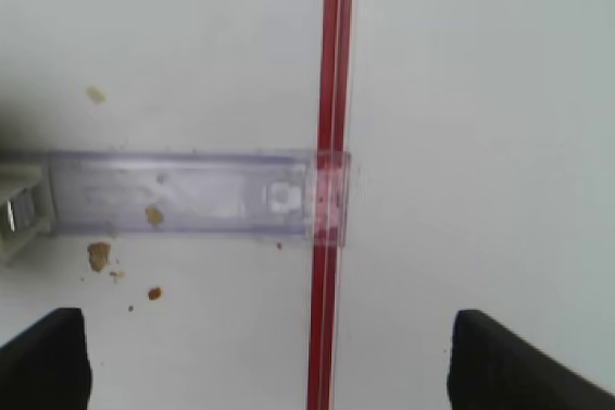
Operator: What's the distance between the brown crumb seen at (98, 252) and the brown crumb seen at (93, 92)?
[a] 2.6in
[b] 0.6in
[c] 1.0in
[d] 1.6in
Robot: [a] 2.6in
